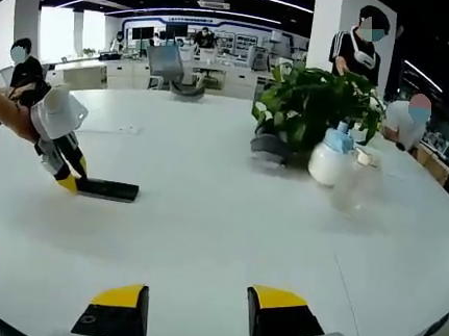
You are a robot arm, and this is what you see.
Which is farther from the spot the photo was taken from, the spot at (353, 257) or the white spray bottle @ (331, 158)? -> white spray bottle @ (331, 158)
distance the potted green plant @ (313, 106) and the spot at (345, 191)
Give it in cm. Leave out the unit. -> 21.5
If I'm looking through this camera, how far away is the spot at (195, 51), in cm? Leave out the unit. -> 321.2
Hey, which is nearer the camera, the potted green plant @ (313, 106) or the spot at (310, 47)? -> potted green plant @ (313, 106)
